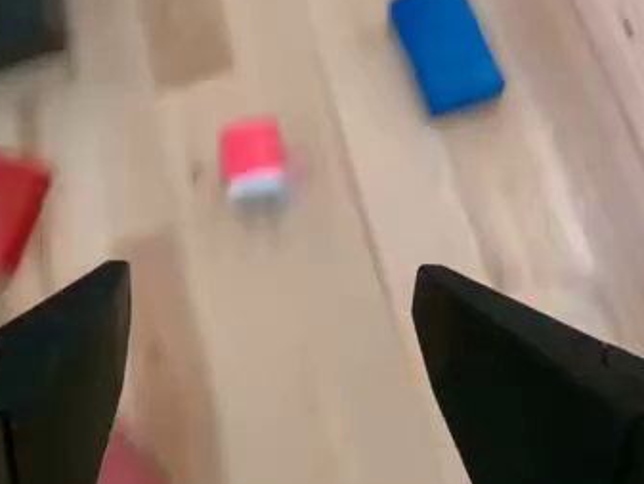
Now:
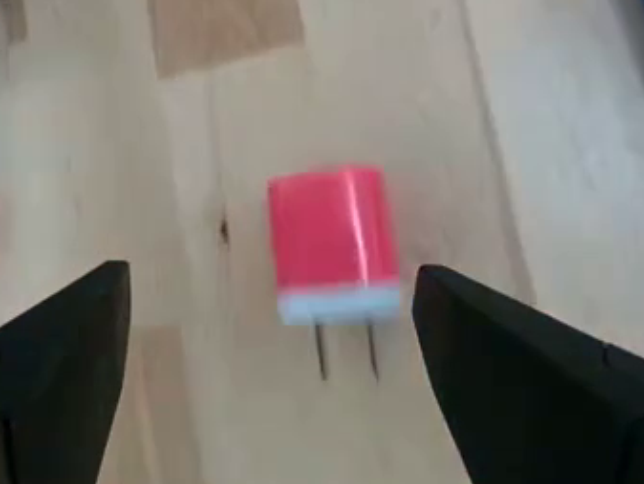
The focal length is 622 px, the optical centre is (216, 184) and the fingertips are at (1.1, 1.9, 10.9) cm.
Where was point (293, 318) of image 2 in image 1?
[233, 197]
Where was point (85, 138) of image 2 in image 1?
[114, 132]
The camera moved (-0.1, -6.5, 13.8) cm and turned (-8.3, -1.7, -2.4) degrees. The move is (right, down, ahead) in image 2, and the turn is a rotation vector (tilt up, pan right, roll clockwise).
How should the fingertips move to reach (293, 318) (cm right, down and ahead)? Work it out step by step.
In image 1: (233, 197)
Lens distortion: small
With the camera's turn undone = (233, 197) rotated by (8.3, 1.7, 2.4) degrees = (253, 108)
Parallax in y = 108 − 318 = -210 px
Pixels from centre = 108 − 184 = -76 px
Depth = (focal length × move down − pixels from centre × move ahead) / parallax = (622 × (-6.5) − (-76) × 13.8) / (-210) = (-4043 − (-1048.8)) / (-210) = -2994.2 / (-210) = 14.3 cm
Right of the camera = (x − centre x) × depth / focal length = (293 − 216) × 14.3 / 622 = 1.8 cm
Down from the camera = (y − centre y) × depth / focal length = (318 − 184) × 14.3 / 622 = 3.1 cm
Offset = (right, down, depth) − fingertips = (1.8, 3.1, 14.3) − (1.1, 1.9, 10.9) = (0.7, 1.2, 3.4) cm
Between the fingers? no
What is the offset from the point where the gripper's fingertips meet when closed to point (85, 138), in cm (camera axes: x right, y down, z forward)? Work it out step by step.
In image 1: (114, 132)
Lens distortion: small
With the camera's turn undone = (114, 132) rotated by (8.3, 1.7, 2.4) degrees = (135, 36)
Parallax in y = 36 − 138 = -102 px
Pixels from centre = 36 − 184 = -148 px
Depth = (focal length × move down − pixels from centre × move ahead) / parallax = (622 × (-6.5) − (-148) × 13.8) / (-102) = (-4043 − (-2042.4)) / (-102) = -2000.6 / (-102) = 19.6 cm
Right of the camera = (x − centre x) × depth / focal length = (85 − 216) × 19.6 / 622 = -4.1 cm
Down from the camera = (y − centre y) × depth / focal length = (138 − 184) × 19.6 / 622 = -1.4 cm
Offset = (right, down, depth) − fingertips = (-4.1, -1.4, 19.6) − (1.1, 1.9, 10.9) = (-5.2, -3.3, 8.7) cm
Between the fingers? no
